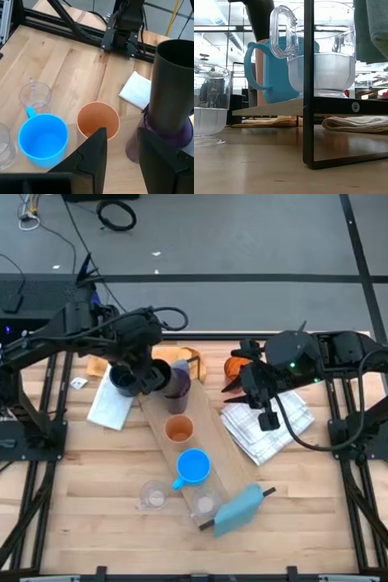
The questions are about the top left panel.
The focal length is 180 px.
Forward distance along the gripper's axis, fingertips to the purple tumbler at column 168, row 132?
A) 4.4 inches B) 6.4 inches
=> B)
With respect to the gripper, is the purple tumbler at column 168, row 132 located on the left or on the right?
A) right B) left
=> A)
